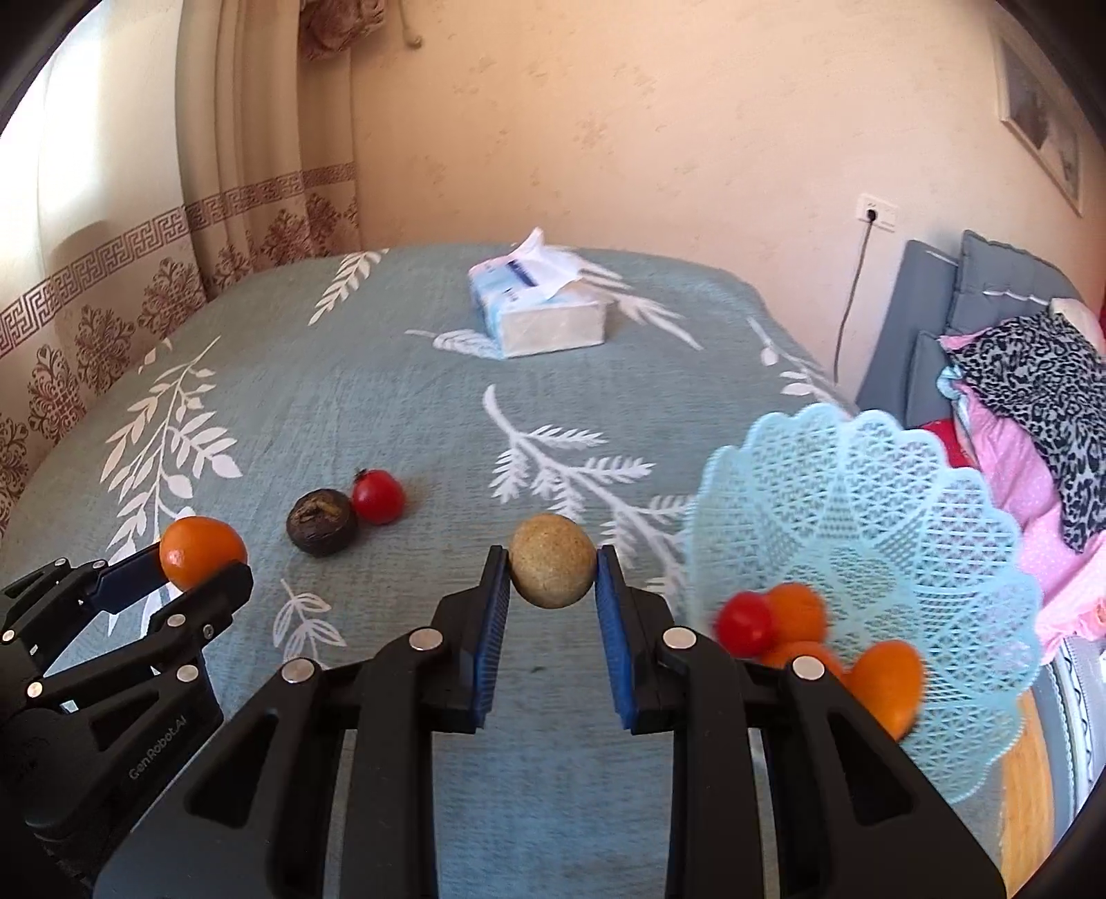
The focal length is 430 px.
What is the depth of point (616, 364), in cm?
33.8
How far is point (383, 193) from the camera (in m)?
0.931
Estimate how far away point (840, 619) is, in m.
0.169
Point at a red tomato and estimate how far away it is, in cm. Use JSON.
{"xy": [378, 497], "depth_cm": 21.0}
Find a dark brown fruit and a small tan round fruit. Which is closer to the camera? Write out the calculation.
Dark brown fruit: pixel (320, 525), depth ≈ 19.3 cm
Small tan round fruit: pixel (551, 554), depth ≈ 11.2 cm
Depths: 11.2 < 19.3
Closer to the camera: small tan round fruit
